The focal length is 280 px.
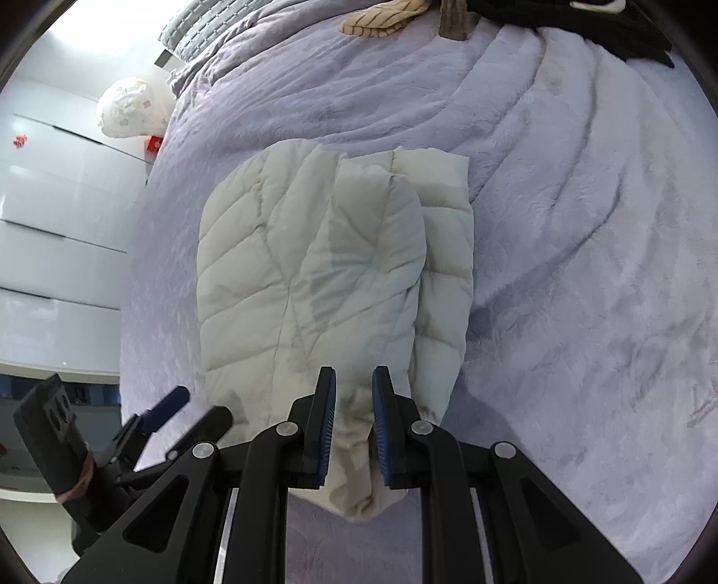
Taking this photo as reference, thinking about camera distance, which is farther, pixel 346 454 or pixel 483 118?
pixel 483 118

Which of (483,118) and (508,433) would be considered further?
(483,118)

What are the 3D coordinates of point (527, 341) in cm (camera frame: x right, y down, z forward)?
(12.7, 2.6, 17.1)

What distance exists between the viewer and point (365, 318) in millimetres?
142

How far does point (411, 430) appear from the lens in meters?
0.077

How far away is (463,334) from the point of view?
15.7 centimetres

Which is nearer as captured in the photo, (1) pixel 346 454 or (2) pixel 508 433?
(1) pixel 346 454

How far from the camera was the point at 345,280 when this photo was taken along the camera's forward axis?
0.150 meters

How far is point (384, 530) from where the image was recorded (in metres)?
0.182

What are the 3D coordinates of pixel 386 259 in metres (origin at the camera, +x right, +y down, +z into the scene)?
(0.018, -0.025, 0.149)

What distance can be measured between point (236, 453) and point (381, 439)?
46mm

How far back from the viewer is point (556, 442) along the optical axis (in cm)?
14.2

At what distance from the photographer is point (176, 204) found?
0.510 m

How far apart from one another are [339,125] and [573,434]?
40.2 cm

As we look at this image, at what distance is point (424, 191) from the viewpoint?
169 millimetres

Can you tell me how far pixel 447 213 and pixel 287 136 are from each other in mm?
299

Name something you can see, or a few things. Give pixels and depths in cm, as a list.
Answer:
- jacket (313,269): 15.5 cm

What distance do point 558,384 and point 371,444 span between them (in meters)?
0.143
